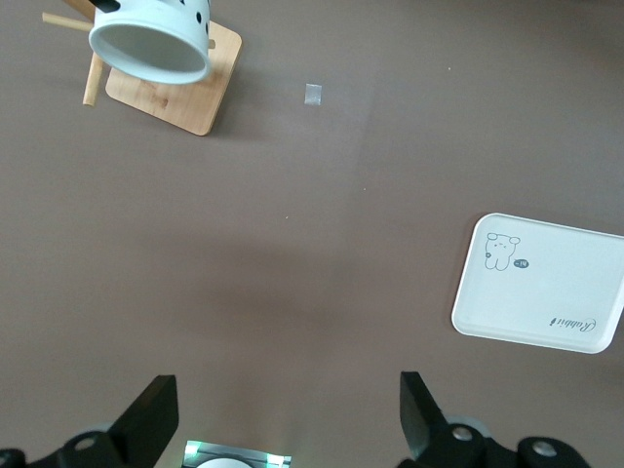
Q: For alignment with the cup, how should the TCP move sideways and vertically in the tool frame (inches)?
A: It needs 5.0 in left and 8.5 in up.
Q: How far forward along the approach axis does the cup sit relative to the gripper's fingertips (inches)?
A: Approximately 6.8 in.
